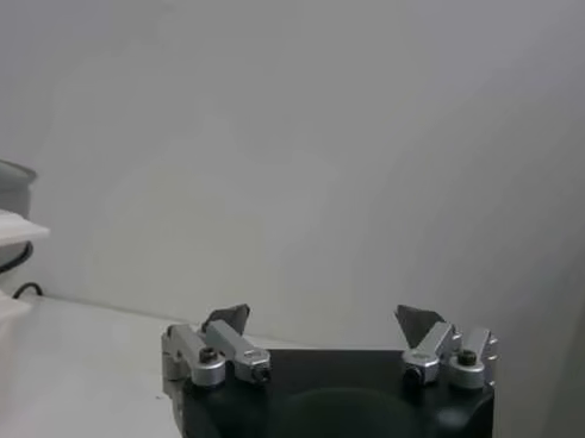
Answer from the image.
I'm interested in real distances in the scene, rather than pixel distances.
- range the spot at pixel [583, 112] to the spot at pixel [548, 376]: 37.9 cm.
- camera depth of the spot at pixel [548, 376]: 55.5 cm.
- spatial distance the spot at pixel [446, 41] to the spot at pixel [400, 211]: 23.7 cm.
